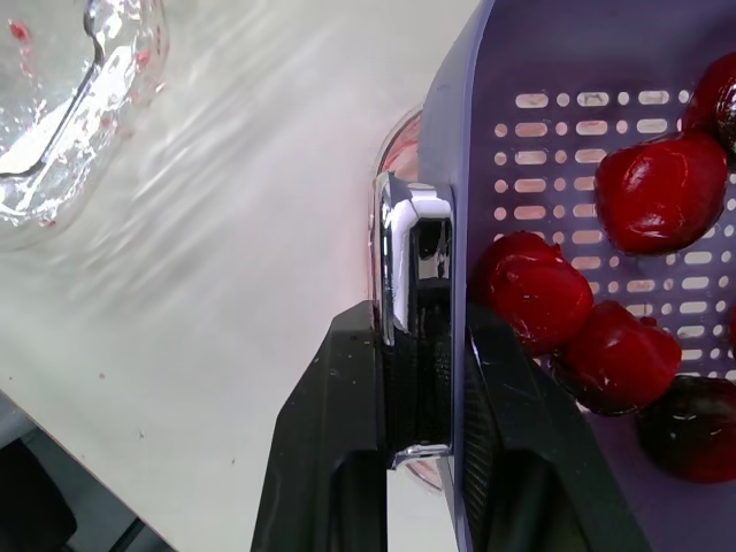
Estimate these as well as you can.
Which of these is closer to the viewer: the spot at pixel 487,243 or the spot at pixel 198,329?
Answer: the spot at pixel 487,243
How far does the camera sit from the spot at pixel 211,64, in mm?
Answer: 212 mm
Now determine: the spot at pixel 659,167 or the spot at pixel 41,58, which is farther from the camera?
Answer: the spot at pixel 41,58
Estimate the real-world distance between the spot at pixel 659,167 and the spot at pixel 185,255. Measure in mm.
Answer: 196 mm
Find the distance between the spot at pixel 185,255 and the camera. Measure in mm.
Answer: 219 mm
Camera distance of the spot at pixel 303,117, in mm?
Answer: 220 mm
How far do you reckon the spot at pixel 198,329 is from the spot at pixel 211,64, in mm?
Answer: 128 mm
